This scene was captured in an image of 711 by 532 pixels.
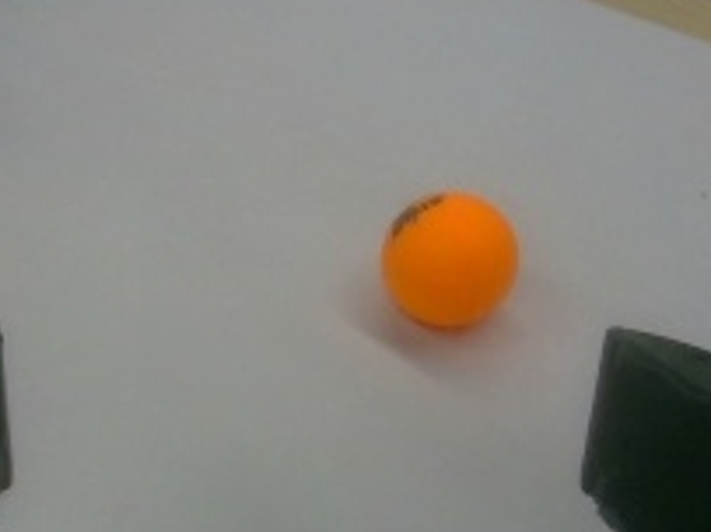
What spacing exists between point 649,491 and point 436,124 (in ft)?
0.852

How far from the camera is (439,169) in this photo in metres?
0.313

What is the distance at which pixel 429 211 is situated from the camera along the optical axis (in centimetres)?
23.2

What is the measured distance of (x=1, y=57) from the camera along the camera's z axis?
350mm

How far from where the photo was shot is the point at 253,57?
1.197ft

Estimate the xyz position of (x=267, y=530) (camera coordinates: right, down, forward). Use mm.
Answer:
(-23, 69, 194)

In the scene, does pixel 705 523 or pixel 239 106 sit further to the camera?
pixel 239 106

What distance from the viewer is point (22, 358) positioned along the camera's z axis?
225mm

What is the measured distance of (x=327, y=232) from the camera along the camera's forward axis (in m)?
0.280

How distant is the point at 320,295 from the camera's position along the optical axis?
0.845ft

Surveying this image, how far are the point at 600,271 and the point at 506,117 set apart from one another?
0.094m

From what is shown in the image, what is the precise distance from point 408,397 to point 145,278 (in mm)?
97

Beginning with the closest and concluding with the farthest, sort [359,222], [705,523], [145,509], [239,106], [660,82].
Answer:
1. [705,523]
2. [145,509]
3. [359,222]
4. [239,106]
5. [660,82]

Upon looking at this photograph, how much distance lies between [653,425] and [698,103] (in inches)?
12.04

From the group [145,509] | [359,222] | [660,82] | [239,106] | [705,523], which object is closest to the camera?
[705,523]

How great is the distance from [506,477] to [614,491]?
0.407 feet

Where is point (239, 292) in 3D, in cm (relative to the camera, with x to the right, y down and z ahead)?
(-3.9, 0.9, 25.5)

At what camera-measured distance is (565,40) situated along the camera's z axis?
39.5 cm

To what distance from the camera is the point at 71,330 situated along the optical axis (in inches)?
9.23

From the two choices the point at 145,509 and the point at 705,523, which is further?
the point at 145,509

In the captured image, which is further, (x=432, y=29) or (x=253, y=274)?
(x=432, y=29)

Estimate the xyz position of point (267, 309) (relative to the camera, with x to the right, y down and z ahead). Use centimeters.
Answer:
(-2.9, 1.4, 25.0)

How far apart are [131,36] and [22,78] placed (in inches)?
2.38
